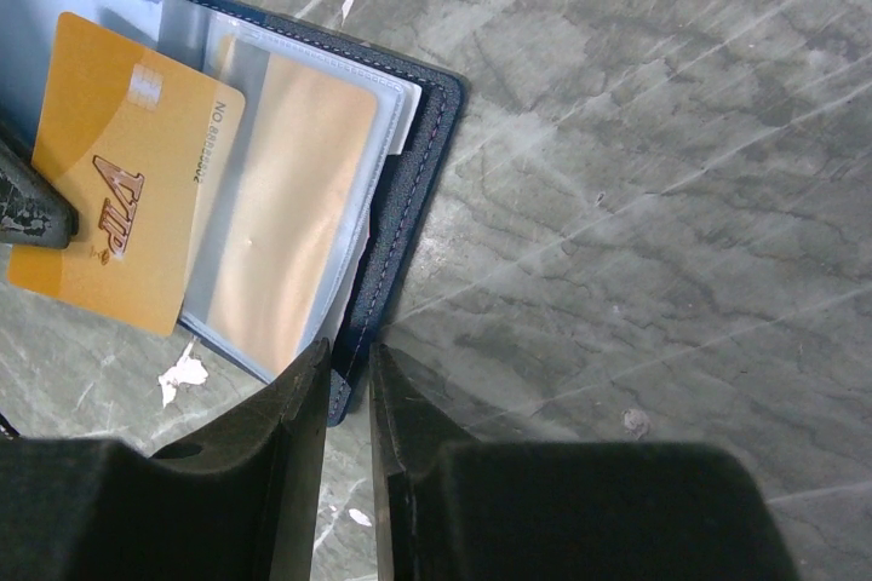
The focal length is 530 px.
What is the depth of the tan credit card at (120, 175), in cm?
15.8
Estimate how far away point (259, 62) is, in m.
0.140
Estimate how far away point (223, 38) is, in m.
0.143
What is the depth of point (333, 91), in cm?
13.3
